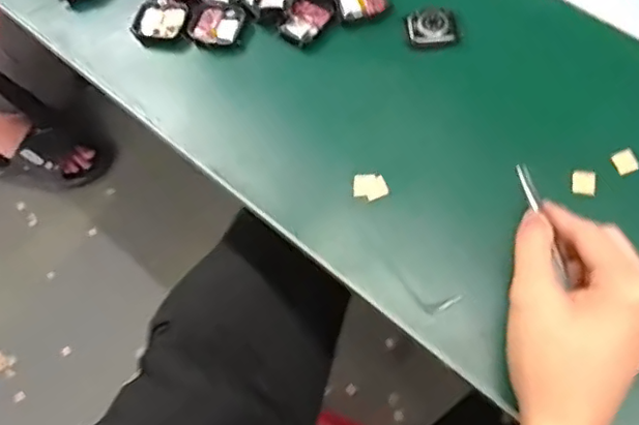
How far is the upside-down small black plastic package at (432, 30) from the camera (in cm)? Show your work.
Opposite edges: (404, 27), (458, 27)
Actual size ≈ 4.4 cm
Size in the image = 458 − 404 = 54 px
Focal length ≈ 600 px
Distance = focal length × actual size / size in the image = 600 × 4.4 / 54 = 48.9 cm
